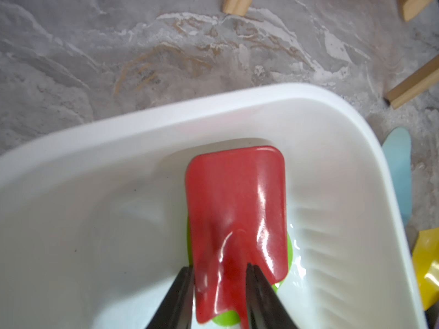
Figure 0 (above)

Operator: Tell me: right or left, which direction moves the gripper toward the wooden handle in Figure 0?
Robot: right
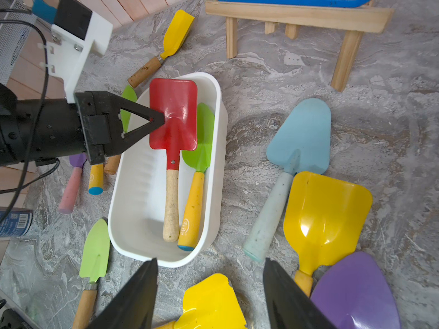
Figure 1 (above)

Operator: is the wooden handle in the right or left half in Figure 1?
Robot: left
